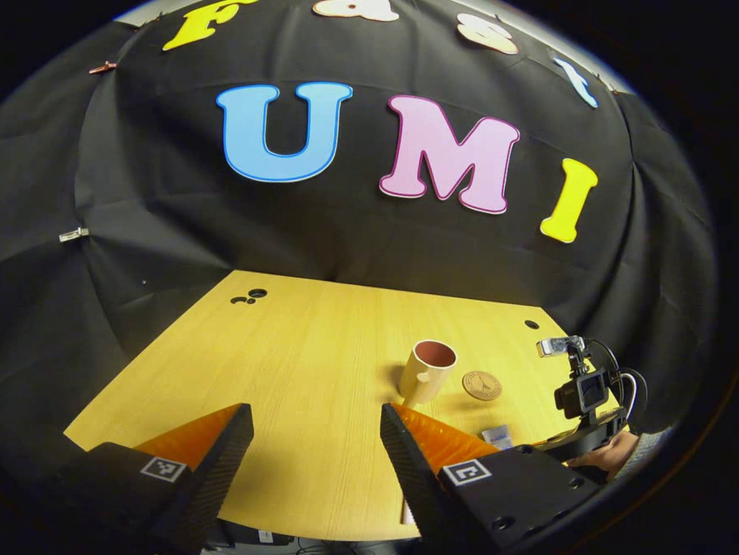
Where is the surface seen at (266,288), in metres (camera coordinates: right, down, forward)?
(-0.290, 0.035, 0.711)

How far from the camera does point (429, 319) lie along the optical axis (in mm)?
686

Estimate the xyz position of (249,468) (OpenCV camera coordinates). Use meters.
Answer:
(-0.141, 0.282, 0.232)

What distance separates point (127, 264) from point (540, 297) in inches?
52.75

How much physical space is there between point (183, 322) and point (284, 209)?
0.417m

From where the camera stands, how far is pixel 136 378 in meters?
0.297

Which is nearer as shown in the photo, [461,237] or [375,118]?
[375,118]

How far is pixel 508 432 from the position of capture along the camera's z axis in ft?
1.118

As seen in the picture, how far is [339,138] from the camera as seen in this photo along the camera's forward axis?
0.562 metres

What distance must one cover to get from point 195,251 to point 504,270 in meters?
0.954

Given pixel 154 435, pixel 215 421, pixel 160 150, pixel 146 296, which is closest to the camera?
pixel 215 421

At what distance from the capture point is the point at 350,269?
0.768 meters

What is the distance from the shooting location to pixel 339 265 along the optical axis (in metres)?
0.762

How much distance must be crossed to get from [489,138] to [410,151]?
0.230 meters

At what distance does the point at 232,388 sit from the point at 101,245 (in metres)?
0.577

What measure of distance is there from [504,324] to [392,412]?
708mm

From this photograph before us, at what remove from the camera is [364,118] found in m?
0.535

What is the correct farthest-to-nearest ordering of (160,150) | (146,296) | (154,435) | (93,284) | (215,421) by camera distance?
(146,296) > (160,150) > (93,284) > (154,435) > (215,421)

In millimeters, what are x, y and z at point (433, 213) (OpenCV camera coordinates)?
(174, -193, 679)

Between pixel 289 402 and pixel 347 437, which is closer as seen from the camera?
pixel 347 437

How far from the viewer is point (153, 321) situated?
2.026 feet

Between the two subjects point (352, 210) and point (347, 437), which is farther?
point (352, 210)

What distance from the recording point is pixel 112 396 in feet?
0.775
